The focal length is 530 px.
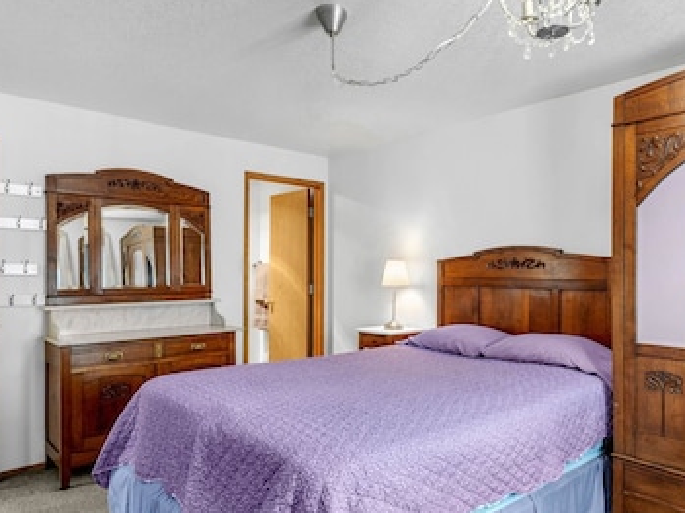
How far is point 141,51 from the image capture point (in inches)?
121

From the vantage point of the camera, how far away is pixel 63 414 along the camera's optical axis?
352 centimetres

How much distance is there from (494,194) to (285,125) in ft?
5.72

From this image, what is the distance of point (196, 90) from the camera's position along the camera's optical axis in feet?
12.0

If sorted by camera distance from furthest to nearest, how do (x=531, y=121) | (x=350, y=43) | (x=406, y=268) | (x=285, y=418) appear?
(x=406, y=268) > (x=531, y=121) > (x=350, y=43) > (x=285, y=418)

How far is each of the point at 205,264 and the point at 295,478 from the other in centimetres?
343

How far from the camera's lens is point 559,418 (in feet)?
6.88

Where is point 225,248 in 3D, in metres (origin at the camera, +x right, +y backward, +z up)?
(-0.98, -4.88, 0.06)

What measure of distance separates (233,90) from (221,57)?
0.53m

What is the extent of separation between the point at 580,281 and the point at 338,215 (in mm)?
2809

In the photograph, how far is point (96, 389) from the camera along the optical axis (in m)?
3.64

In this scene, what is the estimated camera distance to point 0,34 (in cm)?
294

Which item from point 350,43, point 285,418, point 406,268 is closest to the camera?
point 285,418

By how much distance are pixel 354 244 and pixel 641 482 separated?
3.49 meters

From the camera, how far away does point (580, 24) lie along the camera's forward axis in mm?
2418

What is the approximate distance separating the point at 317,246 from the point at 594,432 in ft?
12.1

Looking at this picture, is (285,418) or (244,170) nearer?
(285,418)

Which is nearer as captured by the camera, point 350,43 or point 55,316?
point 350,43

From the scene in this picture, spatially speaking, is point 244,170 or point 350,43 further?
point 244,170

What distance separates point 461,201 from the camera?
4.19 meters

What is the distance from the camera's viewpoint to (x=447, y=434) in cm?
173

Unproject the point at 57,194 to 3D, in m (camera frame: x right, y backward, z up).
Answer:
(-1.93, -4.08, 0.42)

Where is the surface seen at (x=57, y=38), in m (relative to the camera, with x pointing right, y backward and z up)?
(-1.38, -2.95, 1.08)
